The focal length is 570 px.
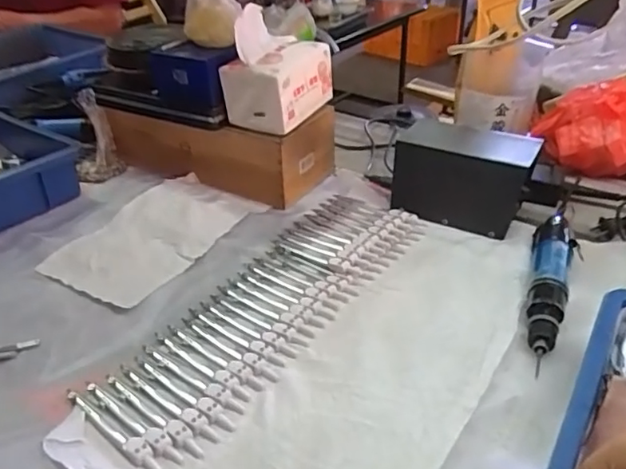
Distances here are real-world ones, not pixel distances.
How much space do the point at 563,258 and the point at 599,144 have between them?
251 millimetres

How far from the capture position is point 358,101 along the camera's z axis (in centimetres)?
275.7

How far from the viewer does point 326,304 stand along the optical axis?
0.595 metres

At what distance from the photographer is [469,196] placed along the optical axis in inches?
27.15

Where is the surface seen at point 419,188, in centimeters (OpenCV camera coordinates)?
(13.5, -5.8, 71.3)

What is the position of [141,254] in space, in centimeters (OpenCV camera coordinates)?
(-20.3, 2.3, 67.7)

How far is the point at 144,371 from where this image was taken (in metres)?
0.523

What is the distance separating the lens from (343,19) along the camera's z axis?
2122 millimetres

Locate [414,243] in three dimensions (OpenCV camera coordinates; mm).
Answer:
(125, 11, 690)

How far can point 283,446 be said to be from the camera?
44.1 cm

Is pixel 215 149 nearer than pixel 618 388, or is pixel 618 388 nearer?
pixel 618 388

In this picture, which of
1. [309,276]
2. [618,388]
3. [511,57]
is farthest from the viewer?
[511,57]

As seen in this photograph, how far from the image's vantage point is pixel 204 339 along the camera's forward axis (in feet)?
1.828

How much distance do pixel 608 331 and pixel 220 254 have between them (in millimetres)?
423

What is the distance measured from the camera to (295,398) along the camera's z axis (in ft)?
1.585

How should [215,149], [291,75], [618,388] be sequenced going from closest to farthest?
[618,388] → [291,75] → [215,149]

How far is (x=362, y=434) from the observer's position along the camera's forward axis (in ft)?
1.459

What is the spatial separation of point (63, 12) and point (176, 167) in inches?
38.17

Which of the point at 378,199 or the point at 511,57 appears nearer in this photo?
the point at 378,199

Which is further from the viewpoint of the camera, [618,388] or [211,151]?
[211,151]

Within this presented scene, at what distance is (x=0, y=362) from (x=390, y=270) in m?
0.407

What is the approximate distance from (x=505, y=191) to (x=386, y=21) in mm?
1684

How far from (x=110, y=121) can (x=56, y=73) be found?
1.039 feet
